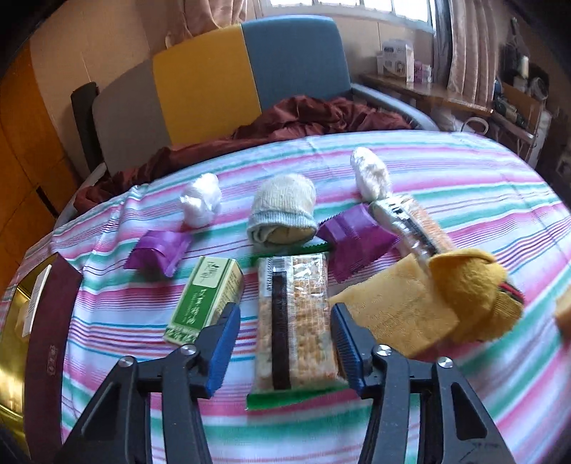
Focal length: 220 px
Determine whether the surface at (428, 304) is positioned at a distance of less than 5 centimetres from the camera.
no

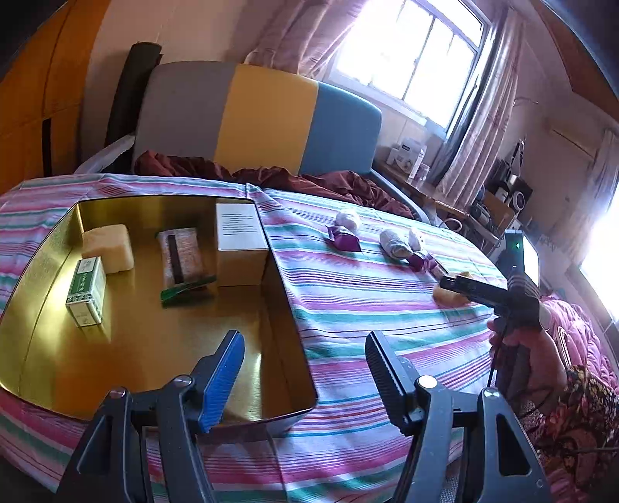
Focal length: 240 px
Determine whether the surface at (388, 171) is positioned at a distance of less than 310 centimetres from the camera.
yes

